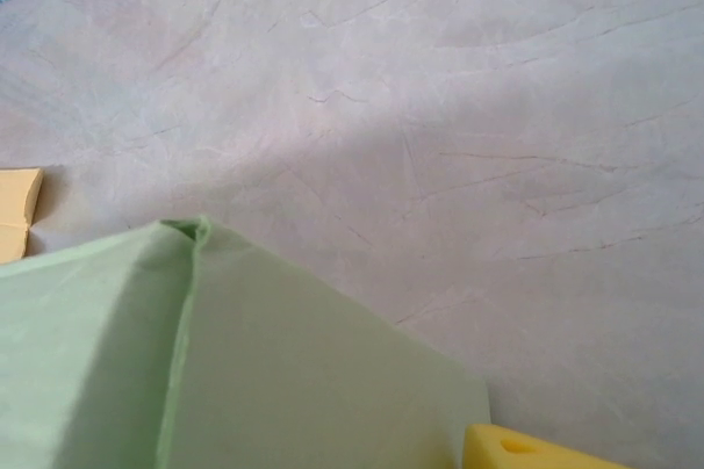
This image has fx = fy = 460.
left or right to line up w/ the green sheet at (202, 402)? -> Left
How big a vertical shift, in the end effector's frame, aims the gripper at the green sheet? -> 33 millimeters up
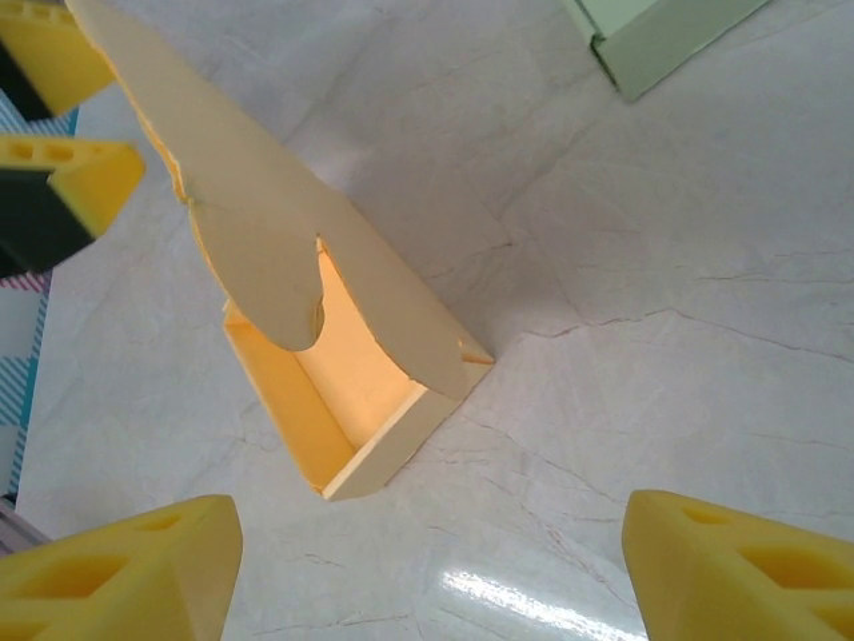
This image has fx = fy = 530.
left or right to line up w/ the cardboard at (642, 39)? -> Right
How big a vertical shift, in the end effector's frame, aims the gripper at the cardboard at (642, 39)? -> 82 millimeters up
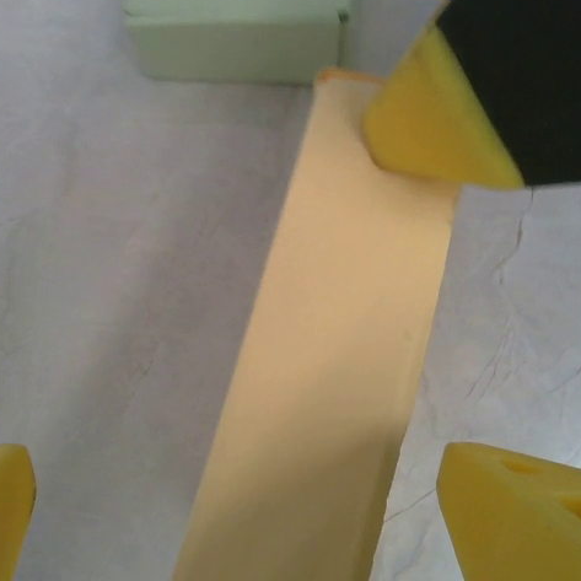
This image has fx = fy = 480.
left or right to line up w/ the green box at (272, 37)? -> Right
How big a vertical shift, in the end effector's frame, aims the gripper at the green box? -> 79 millimeters up
